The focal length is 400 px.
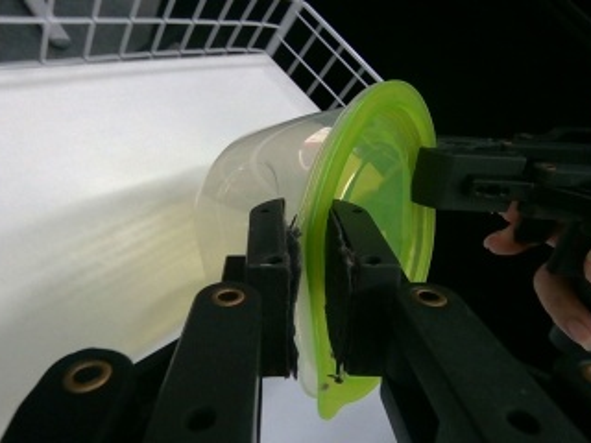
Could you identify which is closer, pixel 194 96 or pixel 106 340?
pixel 106 340

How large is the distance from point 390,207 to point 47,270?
5.41 inches

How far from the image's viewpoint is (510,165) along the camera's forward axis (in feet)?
0.56

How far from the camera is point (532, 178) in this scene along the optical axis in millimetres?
171

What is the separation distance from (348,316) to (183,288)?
0.12 metres

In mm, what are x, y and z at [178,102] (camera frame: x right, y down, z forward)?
(-75, -76, 250)

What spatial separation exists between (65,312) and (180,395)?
11.6 cm

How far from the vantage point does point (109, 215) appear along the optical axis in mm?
176

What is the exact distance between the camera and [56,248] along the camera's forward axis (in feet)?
0.50

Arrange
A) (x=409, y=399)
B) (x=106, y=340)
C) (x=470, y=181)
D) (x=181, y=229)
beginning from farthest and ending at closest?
(x=181, y=229)
(x=470, y=181)
(x=106, y=340)
(x=409, y=399)

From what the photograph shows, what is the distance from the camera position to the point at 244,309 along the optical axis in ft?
0.22

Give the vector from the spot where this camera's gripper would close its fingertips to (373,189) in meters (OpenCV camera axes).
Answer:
(0.029, -0.020, 0.047)

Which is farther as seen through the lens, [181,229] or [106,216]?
[181,229]

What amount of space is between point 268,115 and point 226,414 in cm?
27.4

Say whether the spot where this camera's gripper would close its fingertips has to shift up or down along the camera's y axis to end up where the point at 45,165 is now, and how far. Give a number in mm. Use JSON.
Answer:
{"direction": "up", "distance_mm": 33}

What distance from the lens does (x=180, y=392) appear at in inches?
1.98

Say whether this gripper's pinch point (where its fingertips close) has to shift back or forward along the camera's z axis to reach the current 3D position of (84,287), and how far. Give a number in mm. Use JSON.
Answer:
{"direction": "forward", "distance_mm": 37}

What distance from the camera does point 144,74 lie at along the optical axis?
0.25 meters

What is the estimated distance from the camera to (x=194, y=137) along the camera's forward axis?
0.786ft

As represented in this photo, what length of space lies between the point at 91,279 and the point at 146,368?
0.11 m

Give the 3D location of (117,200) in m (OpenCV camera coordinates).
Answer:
(-0.084, -0.010, 0.183)

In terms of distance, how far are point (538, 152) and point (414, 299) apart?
0.497 ft

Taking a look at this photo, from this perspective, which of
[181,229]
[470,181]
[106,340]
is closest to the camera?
[106,340]

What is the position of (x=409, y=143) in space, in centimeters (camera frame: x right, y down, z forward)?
(4.7, -3.3, 17.2)

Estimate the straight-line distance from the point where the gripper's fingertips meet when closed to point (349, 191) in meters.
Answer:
0.05

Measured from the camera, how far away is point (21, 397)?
0.12 m

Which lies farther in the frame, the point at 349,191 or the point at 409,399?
the point at 349,191
